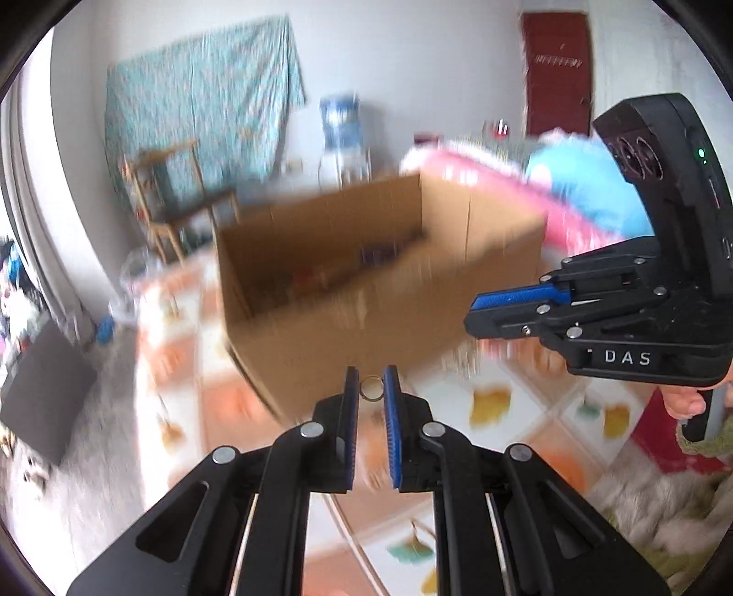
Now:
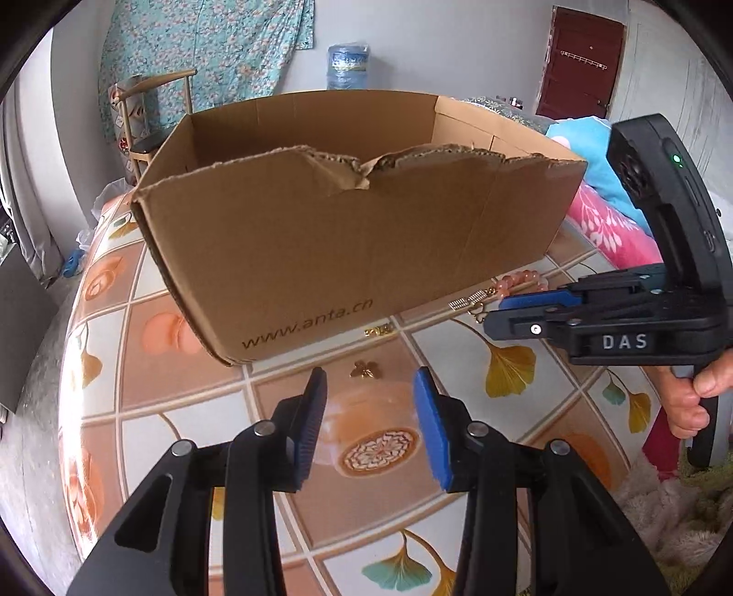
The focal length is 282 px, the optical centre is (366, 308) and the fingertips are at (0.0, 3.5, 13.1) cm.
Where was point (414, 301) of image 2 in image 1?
[412, 363]
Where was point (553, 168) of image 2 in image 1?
[509, 247]
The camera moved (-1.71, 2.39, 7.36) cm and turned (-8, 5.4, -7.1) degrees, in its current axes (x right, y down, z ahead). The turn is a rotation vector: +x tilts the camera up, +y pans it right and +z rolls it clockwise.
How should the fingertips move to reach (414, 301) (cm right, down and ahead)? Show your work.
Match in image 1: (412, 363)
Lens distortion: small
With the camera's turn undone = (412, 363) rotated by (8, -5.4, 7.1) degrees = (380, 326)
Parallax in x = 380 − 414 = -34 px
Pixels from centre = 380 − 366 = 14 px
Depth = (focal length × move right − pixels from centre × move ahead) / parallax = (282 × (-1.71) − 14 × 7.36) / (-34) = (-482.22 − 103.04) / (-34) = -585.26 / (-34) = 17.2 cm
Right of the camera = (x − centre x) × depth / focal length = (414 − 366) × 17.2 / 282 = 2.9 cm
Down from the camera = (y − centre y) × depth / focal length = (301 − 308) × 17.2 / 282 = -0.4 cm
From the fingertips = (right, down, depth) − fingertips = (2.9, -0.4, 17.2) − (0.0, 3.5, 13.1) = (2.9, -3.9, 4.1) cm
Between the fingers? no
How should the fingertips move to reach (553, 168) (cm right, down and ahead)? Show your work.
Match in image 1: (509, 247)
Lens distortion: too large to triangulate
Depth by eye ≈ 13.6 cm
Right of the camera ≈ 12.1 cm
Down from the camera ≈ -9.1 cm
From the fingertips = (right, down, depth) − fingertips = (12.1, -9.1, 13.6) − (0.0, 3.5, 13.1) = (12.1, -12.6, 0.5) cm
Between the fingers? no
